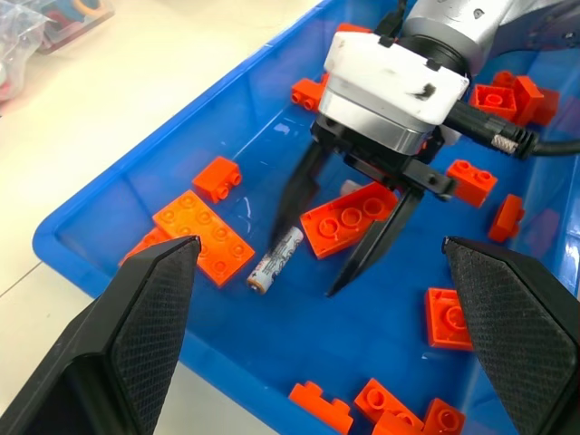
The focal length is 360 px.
depth order the spot at pixel (451, 59) vs the battery - farther = battery
the big brick at (350, 215) depth value (millimeters) = 230
true distance the spot at pixel (136, 362) to the spot at pixel (420, 304) (millimeters) = 175
